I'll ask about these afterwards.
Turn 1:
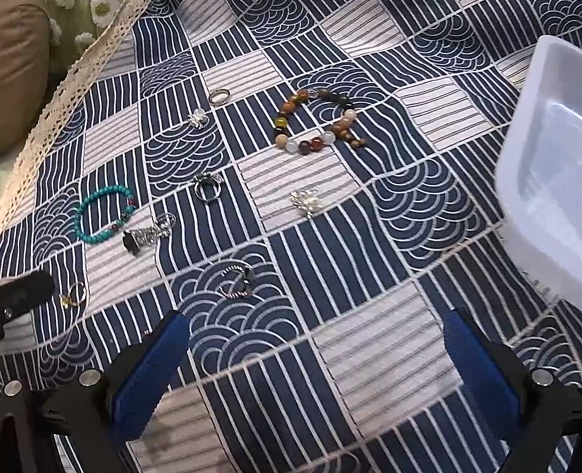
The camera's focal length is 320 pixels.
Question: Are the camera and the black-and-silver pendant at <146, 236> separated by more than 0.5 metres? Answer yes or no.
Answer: no

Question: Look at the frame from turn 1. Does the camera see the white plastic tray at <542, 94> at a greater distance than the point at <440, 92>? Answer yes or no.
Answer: no

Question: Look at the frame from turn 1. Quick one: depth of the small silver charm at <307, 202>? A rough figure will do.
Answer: about 0.22 metres

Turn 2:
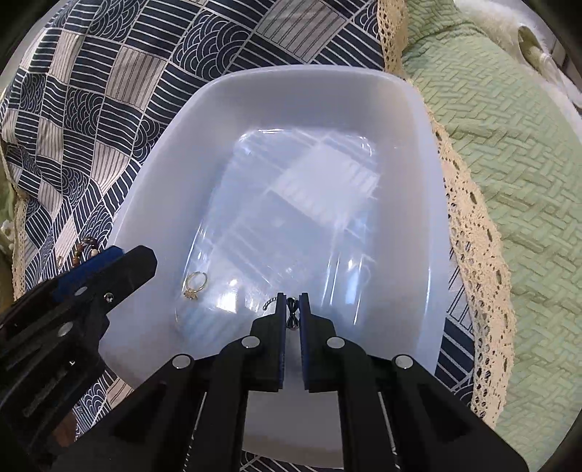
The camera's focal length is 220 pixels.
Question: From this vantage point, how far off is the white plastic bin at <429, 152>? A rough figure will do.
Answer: about 0.11 metres

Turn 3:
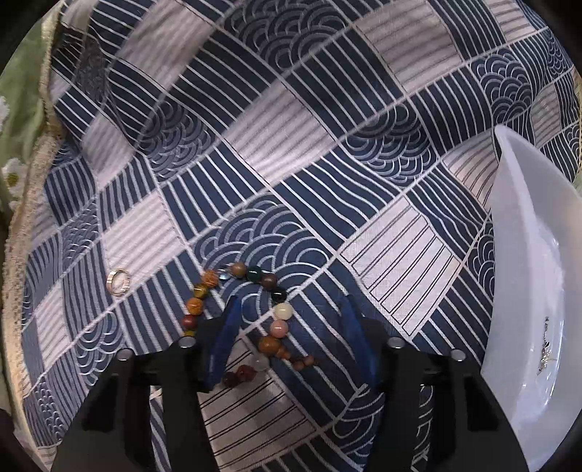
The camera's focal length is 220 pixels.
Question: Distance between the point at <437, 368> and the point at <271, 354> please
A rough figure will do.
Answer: about 0.08 metres

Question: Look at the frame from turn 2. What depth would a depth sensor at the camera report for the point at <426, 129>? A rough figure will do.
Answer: about 0.12 metres

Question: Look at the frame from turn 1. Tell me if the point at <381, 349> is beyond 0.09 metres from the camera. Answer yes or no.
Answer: yes

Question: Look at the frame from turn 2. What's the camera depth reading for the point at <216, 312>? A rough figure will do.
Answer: about 0.17 metres

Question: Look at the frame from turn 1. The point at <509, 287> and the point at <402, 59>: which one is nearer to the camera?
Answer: the point at <509, 287>

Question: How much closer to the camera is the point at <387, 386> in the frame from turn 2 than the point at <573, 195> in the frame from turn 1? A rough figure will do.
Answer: 0.13 metres

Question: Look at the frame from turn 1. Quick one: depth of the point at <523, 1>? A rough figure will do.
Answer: about 0.19 metres

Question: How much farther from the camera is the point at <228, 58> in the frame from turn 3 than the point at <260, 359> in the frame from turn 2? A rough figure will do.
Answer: 0.06 metres

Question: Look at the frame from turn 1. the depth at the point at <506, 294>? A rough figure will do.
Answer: about 0.17 metres

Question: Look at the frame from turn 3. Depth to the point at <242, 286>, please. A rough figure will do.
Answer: about 0.13 metres

